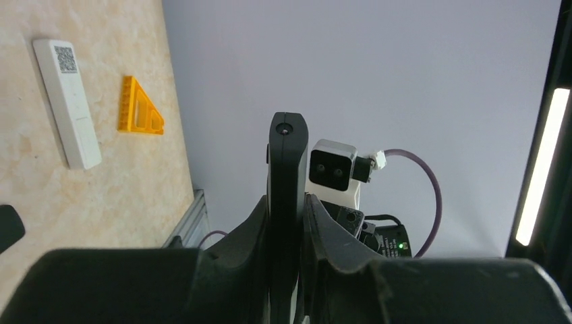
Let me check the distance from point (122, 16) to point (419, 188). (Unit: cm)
About 81.8 centimeters

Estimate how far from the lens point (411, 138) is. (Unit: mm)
About 792 millimeters

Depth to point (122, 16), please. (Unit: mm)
About 483 millimeters

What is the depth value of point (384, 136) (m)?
About 0.790 meters

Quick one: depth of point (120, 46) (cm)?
About 47.3 centimeters

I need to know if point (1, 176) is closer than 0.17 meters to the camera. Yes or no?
No

